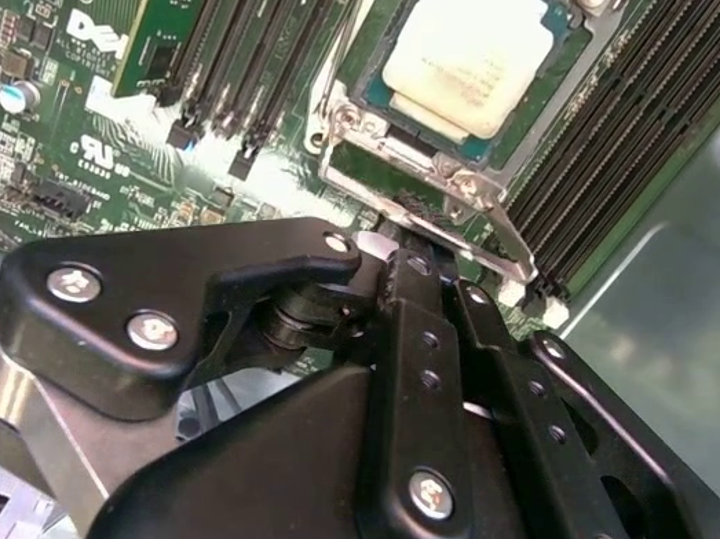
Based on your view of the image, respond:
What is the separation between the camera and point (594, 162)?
0.619 ft

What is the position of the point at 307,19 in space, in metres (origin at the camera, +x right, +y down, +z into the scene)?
(-0.016, -0.077, 0.167)

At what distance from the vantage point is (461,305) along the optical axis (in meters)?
0.126

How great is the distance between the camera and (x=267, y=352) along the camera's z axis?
0.106 m

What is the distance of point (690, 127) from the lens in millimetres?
183

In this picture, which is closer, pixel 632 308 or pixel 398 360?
pixel 398 360

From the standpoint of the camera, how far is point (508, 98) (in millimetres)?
172

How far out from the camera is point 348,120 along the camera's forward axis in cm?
17.8

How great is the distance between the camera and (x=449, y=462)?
6.8cm

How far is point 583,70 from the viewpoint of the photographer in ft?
0.570

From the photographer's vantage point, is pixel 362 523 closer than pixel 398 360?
Yes

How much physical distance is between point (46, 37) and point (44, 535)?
0.488ft

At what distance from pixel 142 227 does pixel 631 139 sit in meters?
0.179

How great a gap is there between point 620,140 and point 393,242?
3.91 inches

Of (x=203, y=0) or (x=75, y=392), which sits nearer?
(x=75, y=392)

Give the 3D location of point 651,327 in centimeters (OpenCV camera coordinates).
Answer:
(9.7, 1.9, 17.8)

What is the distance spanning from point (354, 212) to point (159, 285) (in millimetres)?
127
